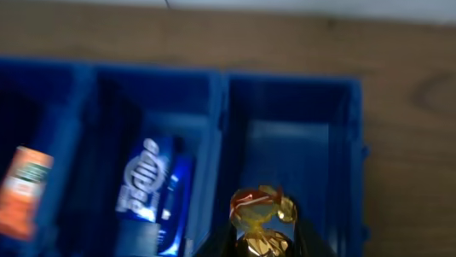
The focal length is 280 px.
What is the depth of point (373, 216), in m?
0.251
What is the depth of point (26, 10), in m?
0.322
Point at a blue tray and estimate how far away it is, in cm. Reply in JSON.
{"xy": [268, 128], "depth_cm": 26.8}
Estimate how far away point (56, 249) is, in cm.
17.9
